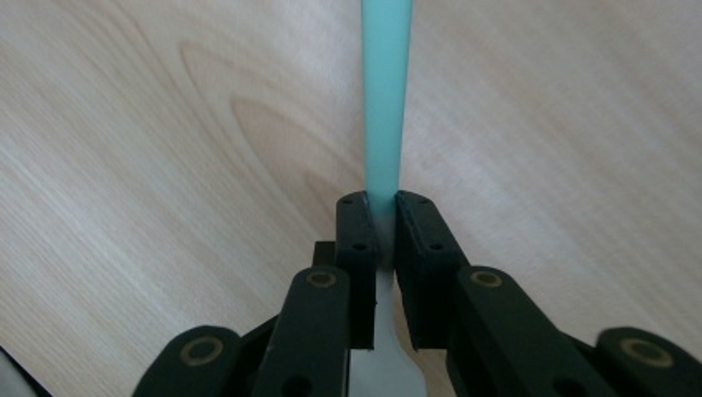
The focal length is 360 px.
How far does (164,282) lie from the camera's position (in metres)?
0.14

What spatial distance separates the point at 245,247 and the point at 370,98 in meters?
0.08

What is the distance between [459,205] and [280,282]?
0.07 m

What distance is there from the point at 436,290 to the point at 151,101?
123 millimetres

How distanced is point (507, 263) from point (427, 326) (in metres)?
0.07

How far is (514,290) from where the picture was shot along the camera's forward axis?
67 mm

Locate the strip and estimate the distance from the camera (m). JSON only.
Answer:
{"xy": [386, 100], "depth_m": 0.083}

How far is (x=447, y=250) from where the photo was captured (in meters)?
0.08

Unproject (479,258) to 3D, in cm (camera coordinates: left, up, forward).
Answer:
(-4.9, -2.3, 13.6)

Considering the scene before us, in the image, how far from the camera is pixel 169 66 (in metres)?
0.13

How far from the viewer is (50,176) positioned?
0.449 ft

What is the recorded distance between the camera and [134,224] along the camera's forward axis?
0.14m

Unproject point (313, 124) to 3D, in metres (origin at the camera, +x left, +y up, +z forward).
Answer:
(0.014, 0.027, 0.134)

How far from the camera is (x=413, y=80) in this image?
0.13 meters

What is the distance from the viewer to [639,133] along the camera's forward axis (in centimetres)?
13.2
